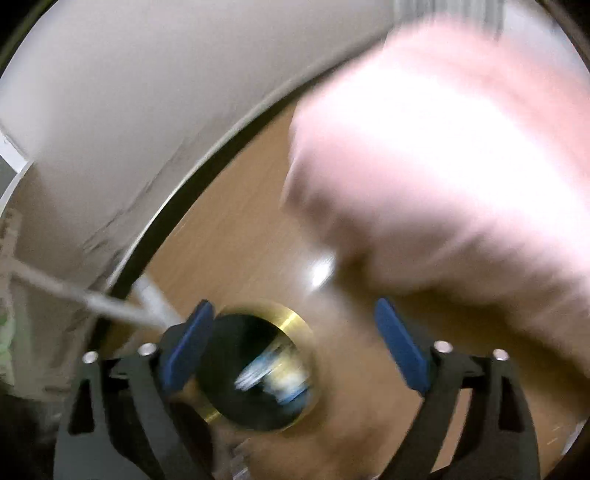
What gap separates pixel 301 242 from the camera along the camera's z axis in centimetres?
72.4

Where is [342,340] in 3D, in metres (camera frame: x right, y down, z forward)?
(0.128, 0.267, 0.567)

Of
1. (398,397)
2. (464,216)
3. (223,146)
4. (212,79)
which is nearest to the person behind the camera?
(464,216)

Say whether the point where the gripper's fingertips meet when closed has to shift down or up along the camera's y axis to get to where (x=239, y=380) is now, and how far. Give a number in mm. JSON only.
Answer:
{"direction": "down", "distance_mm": 314}

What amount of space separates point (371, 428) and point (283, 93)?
1448 millimetres

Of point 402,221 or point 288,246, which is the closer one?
point 402,221

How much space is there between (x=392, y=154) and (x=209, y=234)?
734 mm

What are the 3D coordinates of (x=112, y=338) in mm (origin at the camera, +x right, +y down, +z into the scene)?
(-846, 445, 727)

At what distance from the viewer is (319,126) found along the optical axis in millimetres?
303

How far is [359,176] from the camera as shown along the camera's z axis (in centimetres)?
27.8

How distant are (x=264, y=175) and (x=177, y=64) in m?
0.58

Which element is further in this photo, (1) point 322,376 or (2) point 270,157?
(2) point 270,157

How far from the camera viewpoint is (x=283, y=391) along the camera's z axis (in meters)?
0.48

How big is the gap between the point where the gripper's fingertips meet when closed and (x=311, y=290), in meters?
0.53

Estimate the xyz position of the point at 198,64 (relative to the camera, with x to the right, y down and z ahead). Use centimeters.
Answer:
(-35.7, -65.4, 58.9)

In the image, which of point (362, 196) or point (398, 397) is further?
point (398, 397)

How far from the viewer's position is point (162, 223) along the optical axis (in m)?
0.84

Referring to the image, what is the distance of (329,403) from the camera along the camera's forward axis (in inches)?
19.50

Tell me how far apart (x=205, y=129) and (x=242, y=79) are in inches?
11.23

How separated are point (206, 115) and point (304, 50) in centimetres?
71.3

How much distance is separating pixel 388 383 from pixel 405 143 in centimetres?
56.3

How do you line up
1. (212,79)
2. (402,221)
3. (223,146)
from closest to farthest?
(402,221)
(212,79)
(223,146)

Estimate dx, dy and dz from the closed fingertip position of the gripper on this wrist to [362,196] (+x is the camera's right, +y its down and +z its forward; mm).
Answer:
(86, -96, 153)

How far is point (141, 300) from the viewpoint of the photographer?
0.77 metres

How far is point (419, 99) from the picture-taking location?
0.29 m

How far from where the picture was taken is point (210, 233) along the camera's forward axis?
82.9 centimetres

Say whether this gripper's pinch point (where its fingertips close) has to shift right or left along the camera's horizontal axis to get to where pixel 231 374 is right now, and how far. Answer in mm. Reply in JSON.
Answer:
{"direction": "left", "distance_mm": 158}
